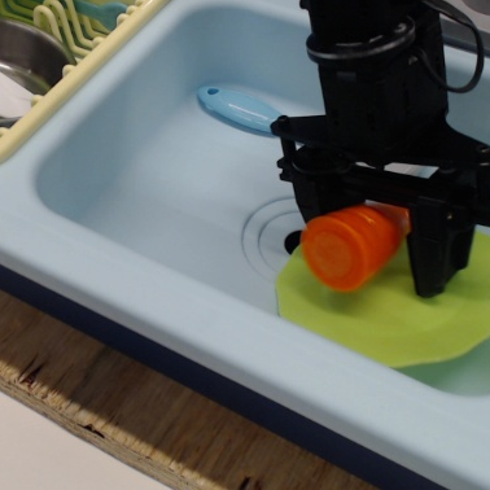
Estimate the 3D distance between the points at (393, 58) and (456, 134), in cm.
4.0
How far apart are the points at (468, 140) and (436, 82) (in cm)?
3.1
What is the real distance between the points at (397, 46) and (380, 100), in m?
0.021
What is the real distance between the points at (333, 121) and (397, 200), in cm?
4.1
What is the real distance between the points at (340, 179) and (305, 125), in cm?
2.8
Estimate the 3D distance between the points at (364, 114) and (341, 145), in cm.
2.1
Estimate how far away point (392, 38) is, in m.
0.282
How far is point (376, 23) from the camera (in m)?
0.280
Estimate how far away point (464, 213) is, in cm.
29.6
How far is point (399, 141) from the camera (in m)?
0.305
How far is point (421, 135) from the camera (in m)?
0.308
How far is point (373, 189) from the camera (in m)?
0.324
